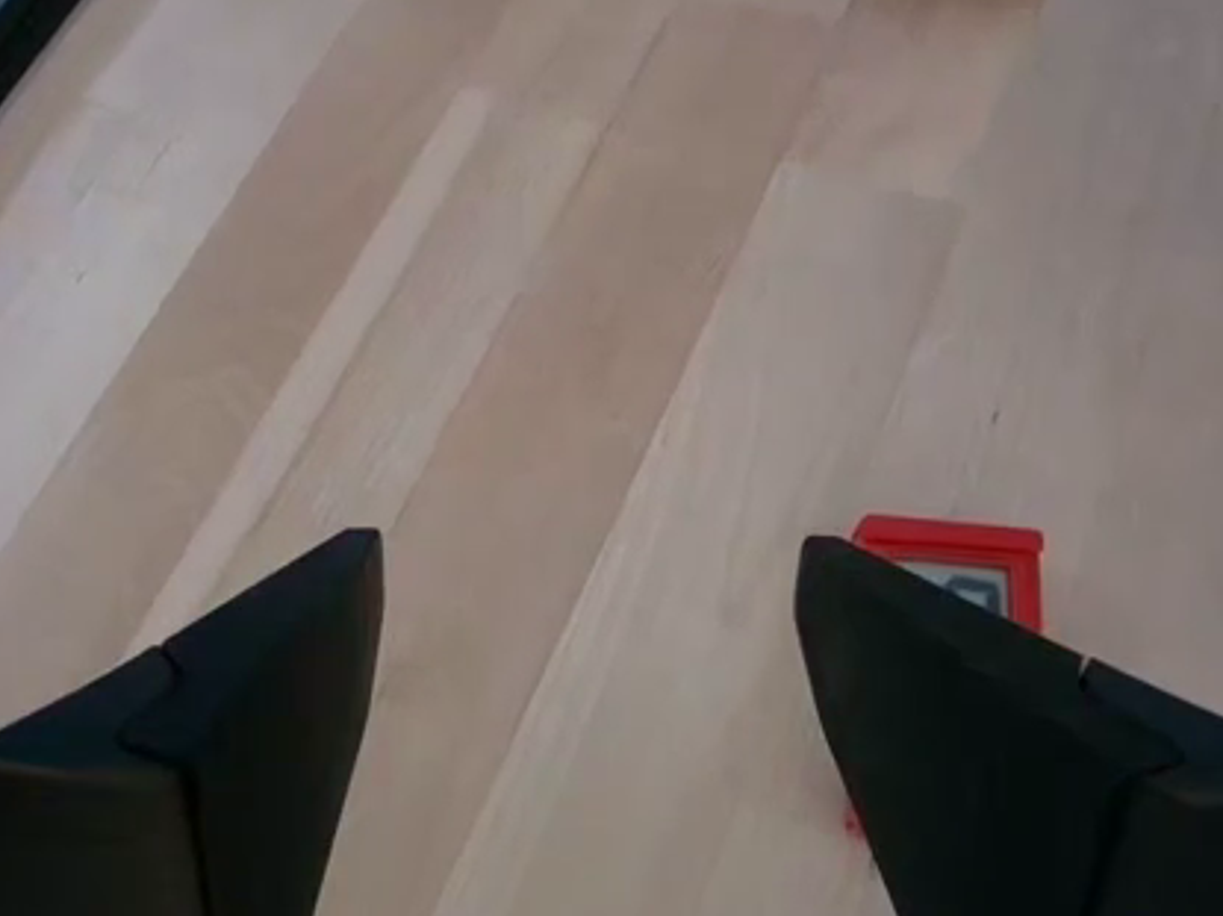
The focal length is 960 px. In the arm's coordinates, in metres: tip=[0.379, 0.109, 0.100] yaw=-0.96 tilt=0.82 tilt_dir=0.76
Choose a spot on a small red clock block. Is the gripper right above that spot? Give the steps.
Small red clock block: pixel (971, 558)
Where the gripper would land: (626, 714)
Error right in the image ≈ 0.072 m
Error up in the image ≈ 0.026 m
Image right, in the arm's axes = (cos(yaw), sin(yaw)) = (cos(-0.96), sin(-0.96)) = (0.574, -0.819)
Image up, in the arm's axes = (-sin(yaw), cos(yaw)) = (0.819, 0.574)
Move = error right × image right + error up × image up = 0.072 × (0.574, -0.819) + 0.026 × (0.819, 0.574) = (0.063, -0.044) m
New position = tip + move = (0.379, 0.109) + (0.063, -0.044) = (0.442, 0.065) m
Distance to move = √(0.063² + (-0.044)²) = 0.077 m
Lined up (within 0.02 m)? 0.077 ≥ 0.02, so no
